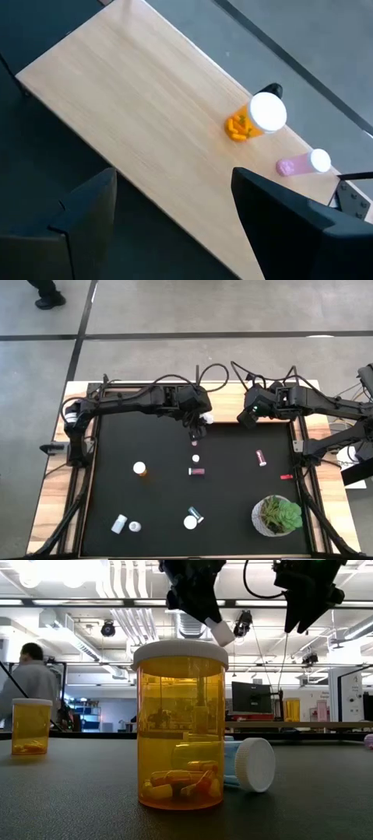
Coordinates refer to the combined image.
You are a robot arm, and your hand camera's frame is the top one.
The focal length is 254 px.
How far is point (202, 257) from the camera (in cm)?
32.7
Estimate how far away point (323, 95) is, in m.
1.544
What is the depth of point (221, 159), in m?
0.321
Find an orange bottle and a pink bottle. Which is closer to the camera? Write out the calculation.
Orange bottle: at (256, 117), depth ≈ 27.1 cm
Pink bottle: at (301, 163), depth ≈ 30.0 cm
Depths: 27.1 < 30.0
Closer to the camera: orange bottle
